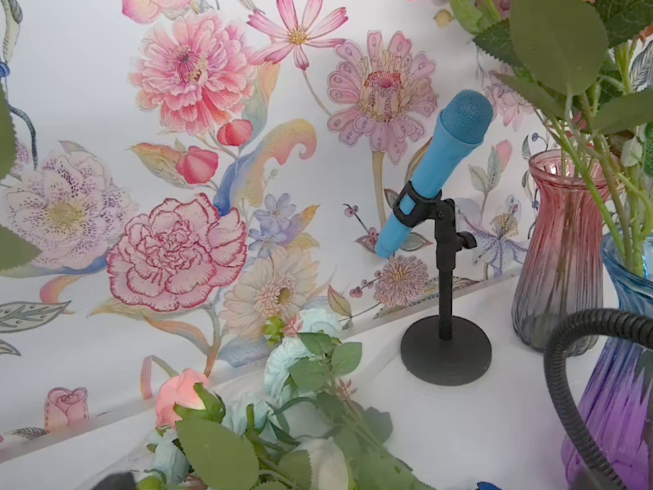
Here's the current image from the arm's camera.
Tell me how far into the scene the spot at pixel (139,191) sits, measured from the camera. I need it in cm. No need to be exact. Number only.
49
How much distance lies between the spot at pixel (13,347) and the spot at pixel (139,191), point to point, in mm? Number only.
211
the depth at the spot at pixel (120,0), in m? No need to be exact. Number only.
0.43
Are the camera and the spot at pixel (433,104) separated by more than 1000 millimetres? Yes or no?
no
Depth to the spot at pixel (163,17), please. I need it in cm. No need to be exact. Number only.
44
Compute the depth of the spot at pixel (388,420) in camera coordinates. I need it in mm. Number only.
464
